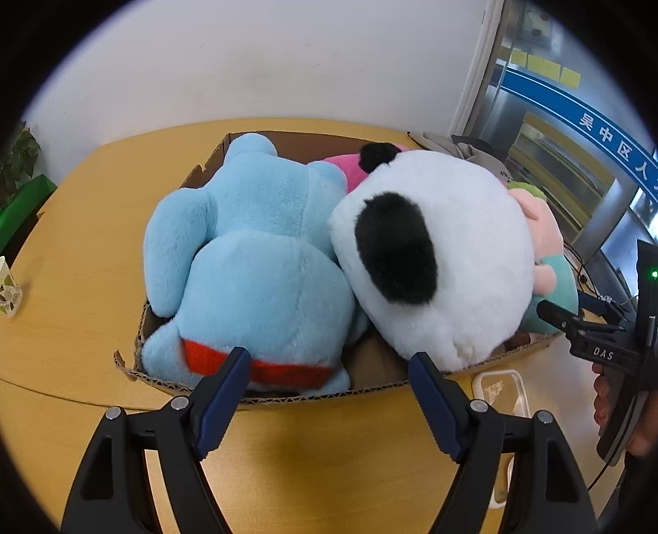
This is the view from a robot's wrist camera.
What's the depth of point 216,477 in this frame? No need to be exact.
13 centimeters
What's the depth of point 127,168 in this frame? No need to be exact.
38 centimeters
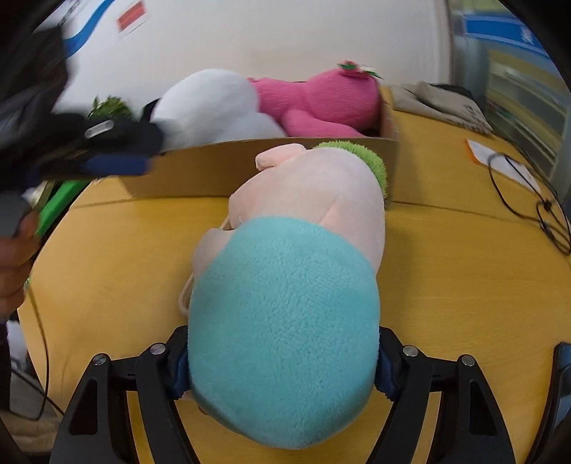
What's the depth of point 94,234 in this frame? No need to be exact.
33 centimeters
What's the depth of point 358,90 in this frame? No need to be exact.
24 centimeters
